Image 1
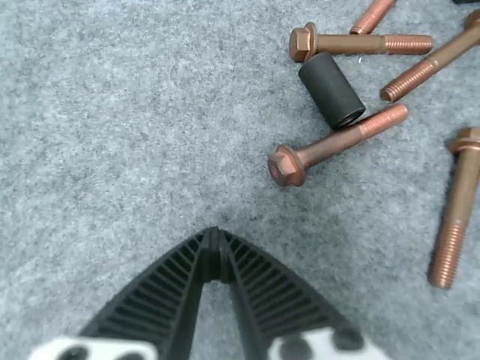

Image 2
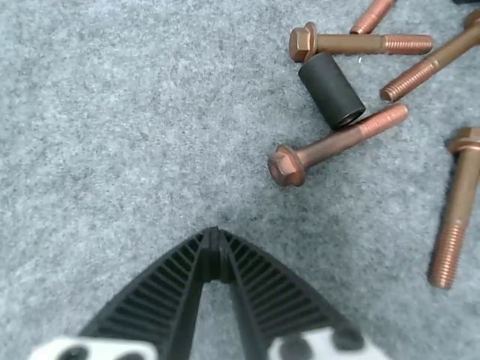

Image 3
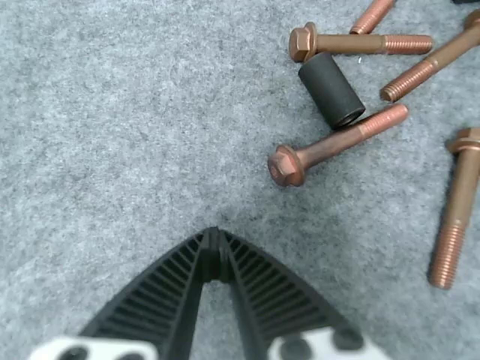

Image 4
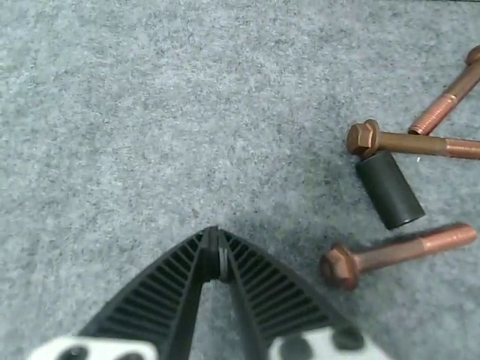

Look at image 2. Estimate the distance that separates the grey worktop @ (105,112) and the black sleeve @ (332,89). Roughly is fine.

111 millimetres.

